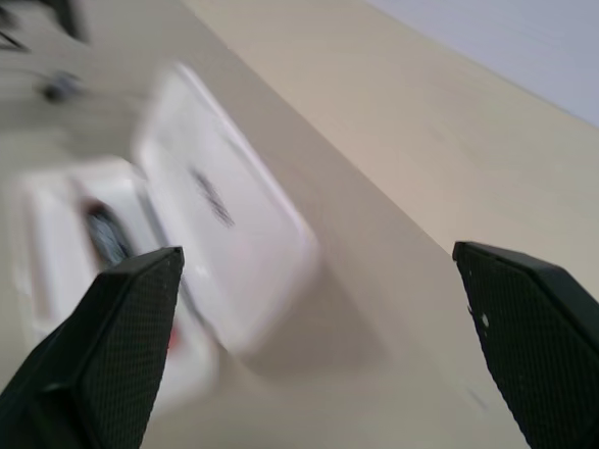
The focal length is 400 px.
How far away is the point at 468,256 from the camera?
9.6 cm

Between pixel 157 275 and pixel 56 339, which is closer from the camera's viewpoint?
pixel 56 339

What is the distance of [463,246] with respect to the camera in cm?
10.0

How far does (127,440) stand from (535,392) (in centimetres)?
7.2

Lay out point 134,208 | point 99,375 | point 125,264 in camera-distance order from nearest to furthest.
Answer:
point 99,375
point 125,264
point 134,208

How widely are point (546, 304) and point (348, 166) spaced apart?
0.350 metres

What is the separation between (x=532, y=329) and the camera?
2.84 inches

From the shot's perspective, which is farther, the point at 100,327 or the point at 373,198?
the point at 373,198

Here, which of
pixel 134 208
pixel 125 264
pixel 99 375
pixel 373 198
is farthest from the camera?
pixel 373 198

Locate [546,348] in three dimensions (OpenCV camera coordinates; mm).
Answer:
(42, 21, 69)

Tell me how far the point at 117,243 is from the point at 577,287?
0.261 meters

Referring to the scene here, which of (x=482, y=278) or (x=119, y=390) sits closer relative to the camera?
(x=119, y=390)

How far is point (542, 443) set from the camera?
70 millimetres

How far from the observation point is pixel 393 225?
13.78 inches

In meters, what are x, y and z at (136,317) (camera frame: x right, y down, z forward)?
(-0.030, 0.017, 0.072)

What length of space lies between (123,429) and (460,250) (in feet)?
0.271

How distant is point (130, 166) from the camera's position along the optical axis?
0.330 metres

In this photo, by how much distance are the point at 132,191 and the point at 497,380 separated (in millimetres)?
287

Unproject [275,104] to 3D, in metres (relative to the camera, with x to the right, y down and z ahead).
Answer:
(-0.030, -0.144, 0.483)

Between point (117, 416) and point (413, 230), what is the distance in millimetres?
312

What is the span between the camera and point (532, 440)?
0.073 m

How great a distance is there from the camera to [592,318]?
0.064m

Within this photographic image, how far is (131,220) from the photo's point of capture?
11.25 inches
